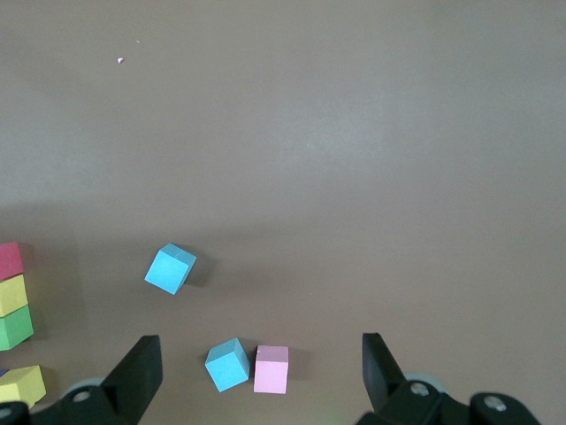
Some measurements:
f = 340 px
- the light-blue cube at [172, 266] width, estimated (cm): 6.3
- the light-blue cube at [172, 266] to the yellow block at [12, 288] straight line (cm): 30.6
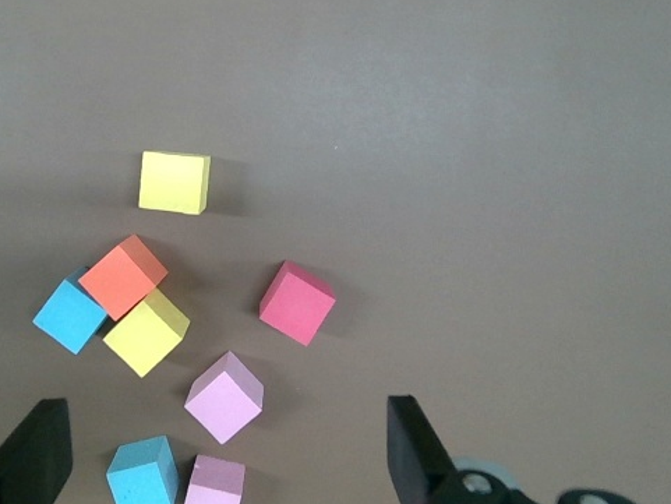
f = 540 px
- the yellow foam cube at [173, 178] width, estimated (cm): 6.7
- the matte pink block at [297, 302] to the lilac-pink block at [223, 401] straight line (cm): 13.3
